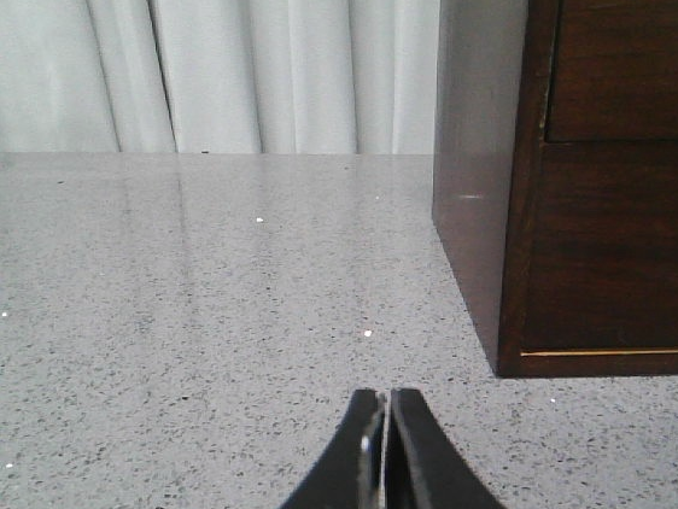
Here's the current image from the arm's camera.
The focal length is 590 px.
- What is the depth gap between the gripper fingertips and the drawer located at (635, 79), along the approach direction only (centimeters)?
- approximately 15.5 cm
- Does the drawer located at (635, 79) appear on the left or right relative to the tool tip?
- right
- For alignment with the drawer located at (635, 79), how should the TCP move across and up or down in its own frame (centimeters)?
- right 10.4 cm, up 5.7 cm
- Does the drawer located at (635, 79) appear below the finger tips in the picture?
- no
